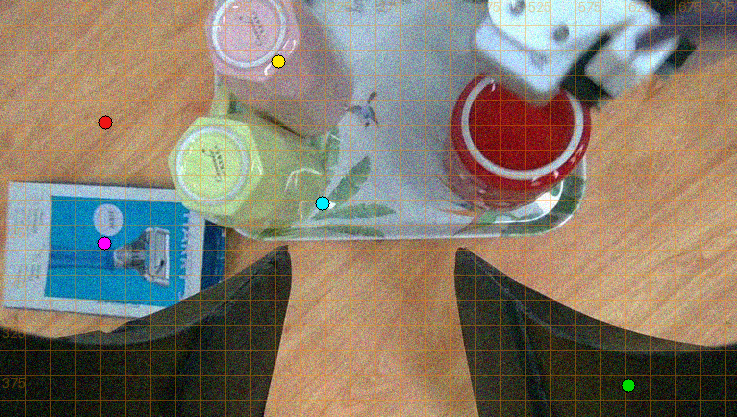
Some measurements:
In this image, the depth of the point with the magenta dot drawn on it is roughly 0.326 m.
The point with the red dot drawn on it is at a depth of 0.361 m.
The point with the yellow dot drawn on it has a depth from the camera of 0.223 m.
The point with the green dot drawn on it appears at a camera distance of 0.052 m.
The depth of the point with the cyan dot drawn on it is 0.331 m.
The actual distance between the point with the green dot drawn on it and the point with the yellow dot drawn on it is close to 0.225 m.
